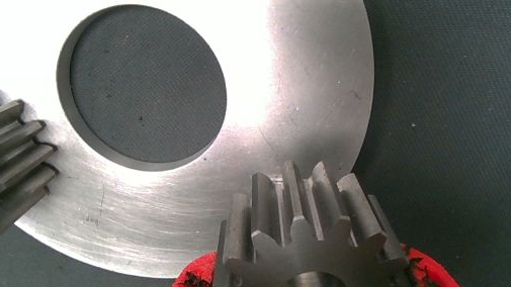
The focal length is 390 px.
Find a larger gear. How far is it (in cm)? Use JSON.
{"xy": [312, 262], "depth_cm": 7.7}
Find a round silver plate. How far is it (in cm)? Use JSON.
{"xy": [275, 5], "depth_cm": 10.6}
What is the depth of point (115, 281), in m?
0.153
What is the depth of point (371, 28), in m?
0.115
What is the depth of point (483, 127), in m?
0.128
